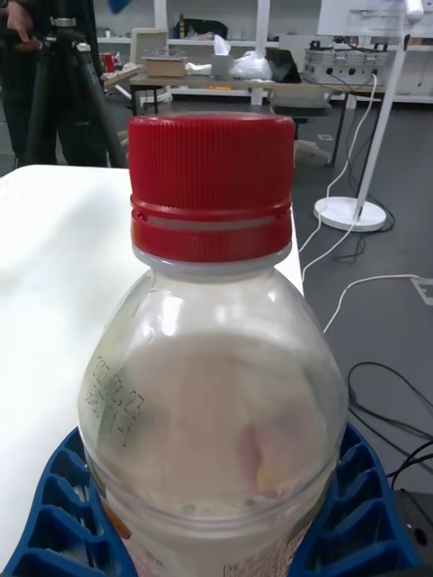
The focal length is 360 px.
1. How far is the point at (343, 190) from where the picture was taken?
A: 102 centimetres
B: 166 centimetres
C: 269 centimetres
C
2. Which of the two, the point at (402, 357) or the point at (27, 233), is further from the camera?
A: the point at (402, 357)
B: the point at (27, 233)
A
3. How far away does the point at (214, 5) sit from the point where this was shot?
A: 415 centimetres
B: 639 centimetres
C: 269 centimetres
A
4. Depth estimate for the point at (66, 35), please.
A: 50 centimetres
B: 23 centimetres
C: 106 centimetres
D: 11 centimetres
C
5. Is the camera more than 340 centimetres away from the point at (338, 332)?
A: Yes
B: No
B
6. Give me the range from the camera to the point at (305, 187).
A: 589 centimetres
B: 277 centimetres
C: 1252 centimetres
B
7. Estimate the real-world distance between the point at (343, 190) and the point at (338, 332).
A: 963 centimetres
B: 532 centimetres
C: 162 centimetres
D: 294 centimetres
C
